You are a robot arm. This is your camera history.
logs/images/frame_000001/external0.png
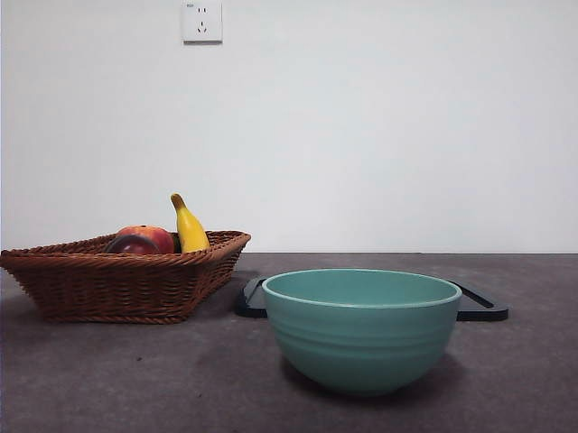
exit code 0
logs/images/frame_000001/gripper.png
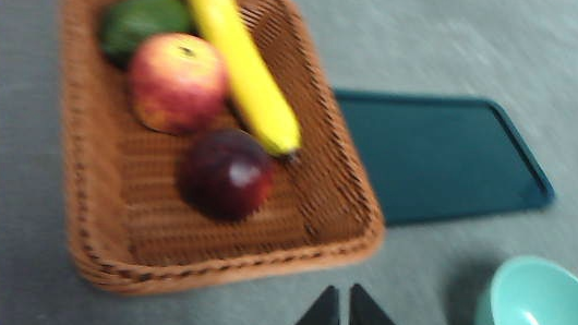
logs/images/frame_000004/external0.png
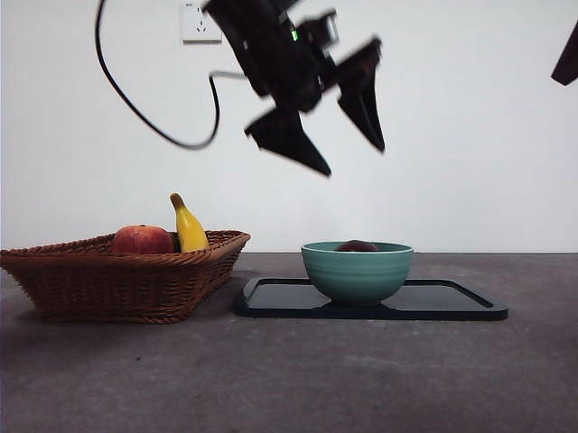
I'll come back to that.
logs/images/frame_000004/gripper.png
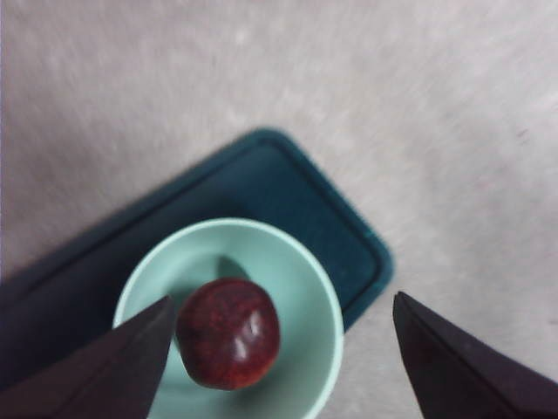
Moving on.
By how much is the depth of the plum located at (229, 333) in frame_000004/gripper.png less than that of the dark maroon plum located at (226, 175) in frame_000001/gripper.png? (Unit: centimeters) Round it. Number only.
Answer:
12
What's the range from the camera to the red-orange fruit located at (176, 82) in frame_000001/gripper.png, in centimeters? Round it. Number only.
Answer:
34
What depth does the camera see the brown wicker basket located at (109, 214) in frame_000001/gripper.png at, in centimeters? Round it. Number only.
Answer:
31
